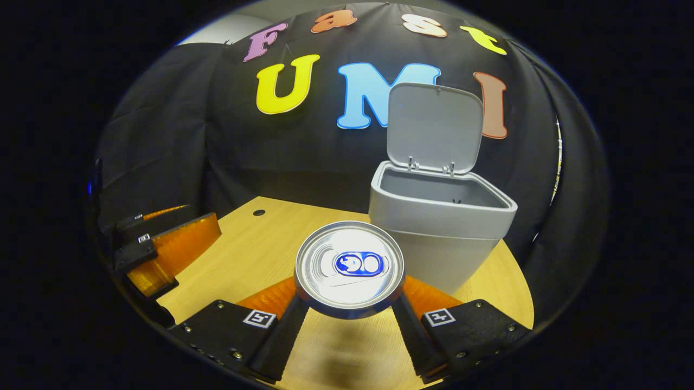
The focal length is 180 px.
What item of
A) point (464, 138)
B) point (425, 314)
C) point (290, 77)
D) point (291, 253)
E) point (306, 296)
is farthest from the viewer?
point (290, 77)

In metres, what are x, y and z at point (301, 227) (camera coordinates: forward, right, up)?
(0.526, -0.151, -0.098)

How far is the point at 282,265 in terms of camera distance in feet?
1.204

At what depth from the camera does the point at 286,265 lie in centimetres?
36.7

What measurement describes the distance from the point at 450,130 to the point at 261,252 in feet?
1.811

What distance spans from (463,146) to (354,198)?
0.457 m

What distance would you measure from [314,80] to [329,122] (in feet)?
0.691

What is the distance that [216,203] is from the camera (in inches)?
29.83

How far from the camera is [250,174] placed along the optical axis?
724 mm

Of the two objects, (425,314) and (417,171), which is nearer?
(425,314)

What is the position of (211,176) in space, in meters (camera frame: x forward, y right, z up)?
(0.712, -0.752, 0.152)

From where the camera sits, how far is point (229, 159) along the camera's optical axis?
70.4 cm

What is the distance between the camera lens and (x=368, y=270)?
97mm

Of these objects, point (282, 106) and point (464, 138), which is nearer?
point (464, 138)

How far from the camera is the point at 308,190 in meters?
0.700

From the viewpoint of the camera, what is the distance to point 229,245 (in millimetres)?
415

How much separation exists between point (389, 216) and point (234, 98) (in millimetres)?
907

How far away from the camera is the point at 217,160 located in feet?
2.322

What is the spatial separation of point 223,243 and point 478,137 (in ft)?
2.398

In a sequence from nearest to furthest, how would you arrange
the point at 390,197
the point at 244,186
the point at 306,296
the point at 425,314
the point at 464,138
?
the point at 425,314
the point at 306,296
the point at 390,197
the point at 464,138
the point at 244,186

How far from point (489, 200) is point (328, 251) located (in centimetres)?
25.5

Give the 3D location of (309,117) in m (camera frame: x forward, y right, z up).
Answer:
(0.559, -0.146, 0.352)
